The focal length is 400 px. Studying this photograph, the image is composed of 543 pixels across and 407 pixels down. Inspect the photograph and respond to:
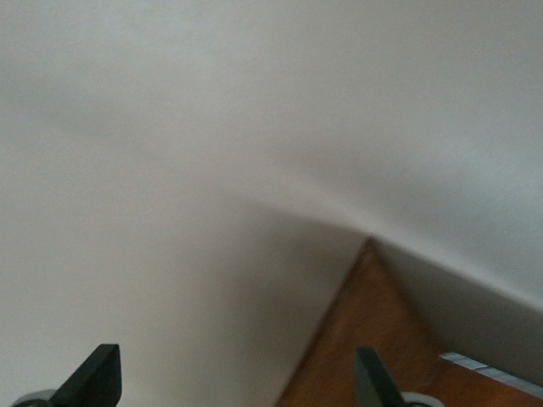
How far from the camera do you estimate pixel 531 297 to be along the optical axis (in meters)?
0.456

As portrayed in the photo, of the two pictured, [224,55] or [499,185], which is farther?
[499,185]

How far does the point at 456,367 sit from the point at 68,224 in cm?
41.1

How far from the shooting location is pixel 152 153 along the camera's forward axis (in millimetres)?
424

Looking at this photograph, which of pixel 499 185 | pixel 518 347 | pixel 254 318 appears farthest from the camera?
pixel 254 318

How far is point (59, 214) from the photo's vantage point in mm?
443

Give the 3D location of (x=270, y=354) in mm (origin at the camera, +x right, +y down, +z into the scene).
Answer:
(-1, 186, 482)

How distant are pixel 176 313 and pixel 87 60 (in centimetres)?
29.6

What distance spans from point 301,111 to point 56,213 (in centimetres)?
29.6

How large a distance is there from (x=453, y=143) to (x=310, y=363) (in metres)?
0.288

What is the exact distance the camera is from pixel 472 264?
44.8 centimetres

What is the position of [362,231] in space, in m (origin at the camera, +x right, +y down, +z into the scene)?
(0.101, 0.031, 0.441)

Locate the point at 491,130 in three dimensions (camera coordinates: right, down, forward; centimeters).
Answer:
(22.5, -7.5, 41.2)

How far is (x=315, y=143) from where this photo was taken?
0.419 meters

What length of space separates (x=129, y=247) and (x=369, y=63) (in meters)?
0.327

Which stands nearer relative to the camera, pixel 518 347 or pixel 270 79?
pixel 518 347

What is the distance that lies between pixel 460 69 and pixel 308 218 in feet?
0.698

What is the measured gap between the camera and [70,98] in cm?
41.2

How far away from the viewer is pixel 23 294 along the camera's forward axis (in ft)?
1.541

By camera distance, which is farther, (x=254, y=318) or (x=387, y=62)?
(x=254, y=318)

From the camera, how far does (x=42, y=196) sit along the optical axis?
0.439 metres

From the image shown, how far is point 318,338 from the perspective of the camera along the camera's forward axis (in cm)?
46.2

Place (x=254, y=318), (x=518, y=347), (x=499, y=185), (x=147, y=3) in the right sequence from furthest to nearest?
(x=254, y=318) → (x=499, y=185) → (x=147, y=3) → (x=518, y=347)
